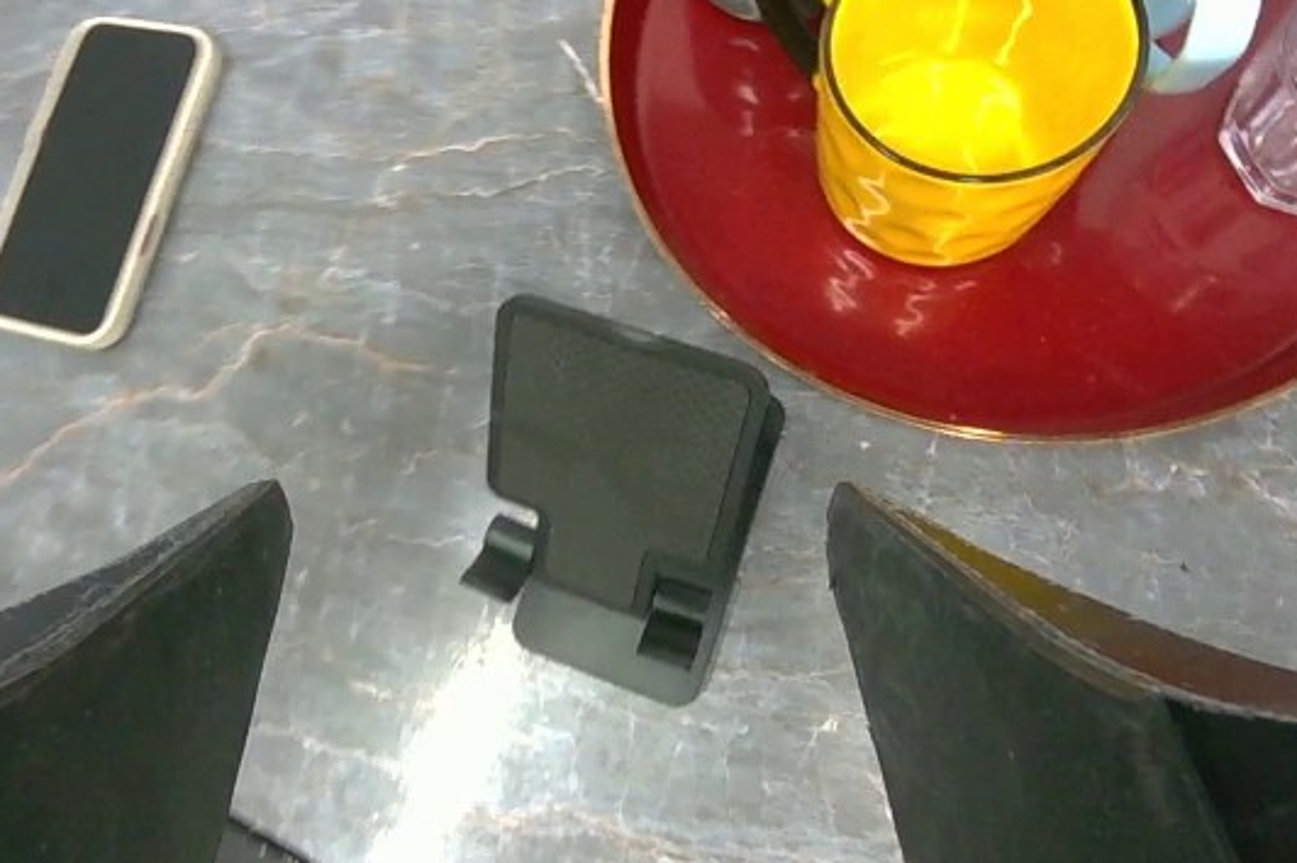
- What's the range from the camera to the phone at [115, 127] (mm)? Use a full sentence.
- The phone at [115, 127] sits 425 mm from the camera.
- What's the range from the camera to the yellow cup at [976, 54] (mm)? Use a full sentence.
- The yellow cup at [976, 54] sits 328 mm from the camera.
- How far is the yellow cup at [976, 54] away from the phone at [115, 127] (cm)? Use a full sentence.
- In the real scene, the yellow cup at [976, 54] and the phone at [115, 127] are separated by 35.8 cm, point to point.
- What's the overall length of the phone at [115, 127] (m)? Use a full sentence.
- Lengthwise, the phone at [115, 127] comes in at around 0.152 m.
